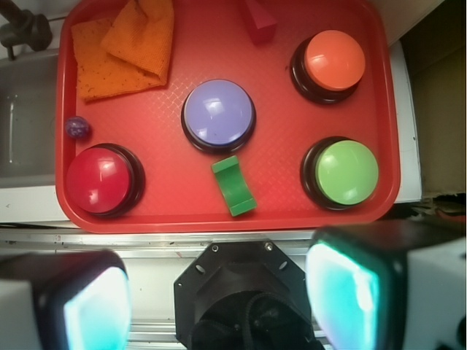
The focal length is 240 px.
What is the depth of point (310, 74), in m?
0.270
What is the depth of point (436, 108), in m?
0.271
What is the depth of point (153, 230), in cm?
27.9
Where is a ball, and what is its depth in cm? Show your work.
Pixel: (77, 127)
Endpoints: (65, 127), (90, 127)
Size in the image = 90 - 65 = 25 px
Real size ≈ 2.7 cm
Distance = focal length · real size / size in the image = 240 · 2.7 / 25 = 25.9 cm
